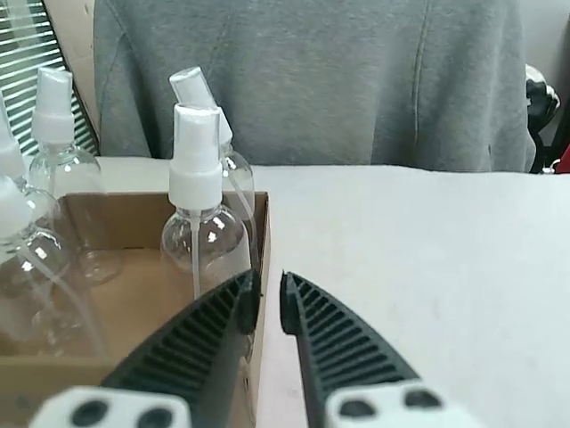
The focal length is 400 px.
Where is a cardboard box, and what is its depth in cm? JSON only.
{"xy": [134, 305], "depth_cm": 27.5}
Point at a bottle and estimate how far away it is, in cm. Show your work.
Pixel: (64, 169)
Opposite edges: (37, 84), (98, 283)
Span in the image = sqrt((98 - 37)**2 + (283 - 84)**2) = 208 px
Physical span ~ 13.8 cm
Distance = focal length * physical span / span in the image = 400 * 13.8 / 208 = 26.5 cm
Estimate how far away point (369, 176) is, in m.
0.42
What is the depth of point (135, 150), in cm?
52.4
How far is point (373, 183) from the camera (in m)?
0.41
